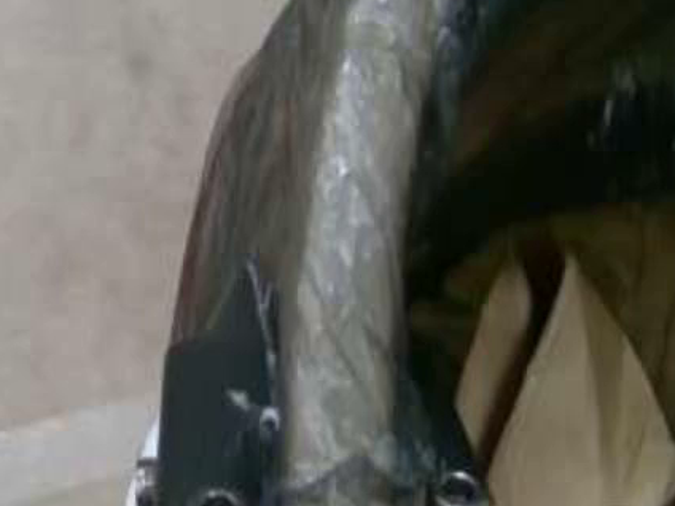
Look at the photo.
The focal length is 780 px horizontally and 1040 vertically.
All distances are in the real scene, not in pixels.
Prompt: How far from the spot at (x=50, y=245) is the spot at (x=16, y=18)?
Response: around 0.231 metres

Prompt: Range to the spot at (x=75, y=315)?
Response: around 0.574 metres

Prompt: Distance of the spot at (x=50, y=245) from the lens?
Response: around 0.600 metres

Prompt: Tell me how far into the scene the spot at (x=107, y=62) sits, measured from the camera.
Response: around 0.719 metres

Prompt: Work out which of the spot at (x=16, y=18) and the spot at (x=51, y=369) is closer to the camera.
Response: the spot at (x=51, y=369)

